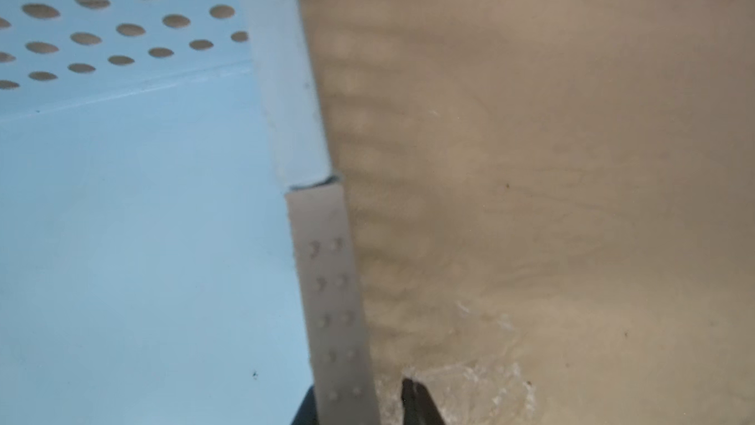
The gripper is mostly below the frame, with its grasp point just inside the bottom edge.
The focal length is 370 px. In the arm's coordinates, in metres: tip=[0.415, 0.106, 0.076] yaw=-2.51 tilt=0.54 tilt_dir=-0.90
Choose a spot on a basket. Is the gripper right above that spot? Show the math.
Basket: pixel (285, 97)
Going straight down, the gripper lands at: (369, 408)
Gap right in the picture ≈ -0.016 m
Gap up in the picture ≈ 0.066 m
Picture right, in the arm's axes = (cos(yaw), sin(yaw)) = (cos(-2.51), sin(-2.51)) = (-0.807, -0.590)
Picture up, in the arm's axes = (-sin(yaw), cos(yaw)) = (0.590, -0.807)
Move = gap right · picture right + gap up · picture up = -0.016 · (-0.807, -0.590) + 0.066 · (0.590, -0.807) = (0.052, -0.044) m
New position = tip + move = (0.415, 0.106) + (0.052, -0.044) = (0.467, 0.062) m
Distance to move = √(0.052² + (-0.044)²) = 0.068 m
Lined up (within 0.02 m)? 0.068 ≥ 0.02, so no
